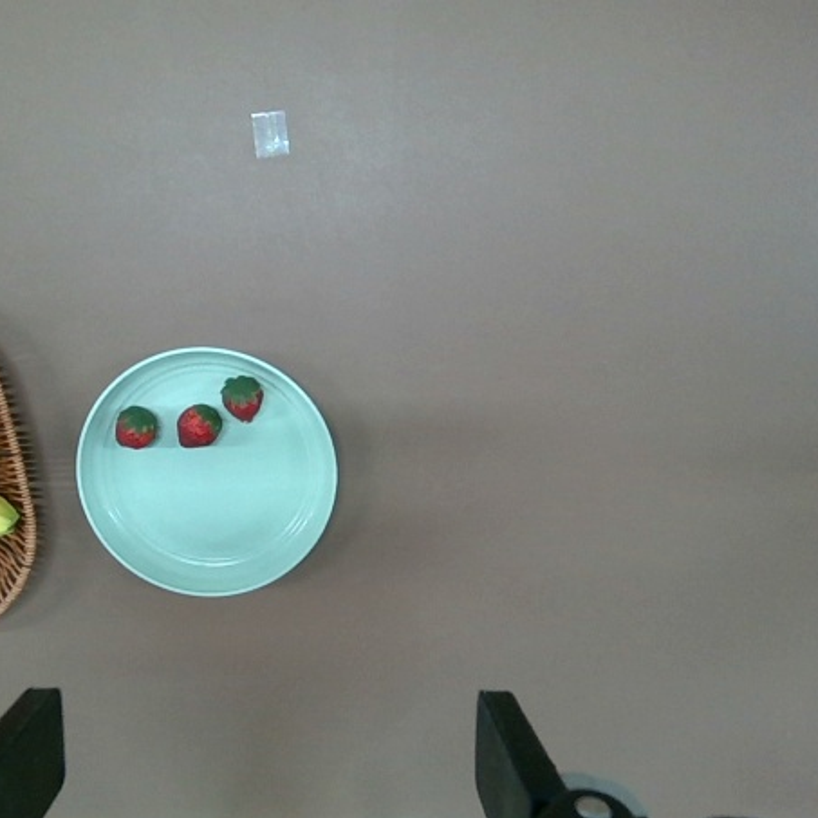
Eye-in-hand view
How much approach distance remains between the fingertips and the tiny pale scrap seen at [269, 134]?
Looks like 0.359 m.
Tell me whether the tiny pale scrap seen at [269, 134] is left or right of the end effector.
My answer: left.
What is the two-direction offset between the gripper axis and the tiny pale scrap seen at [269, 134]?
It's 0.024 m to the left and 0.252 m up.
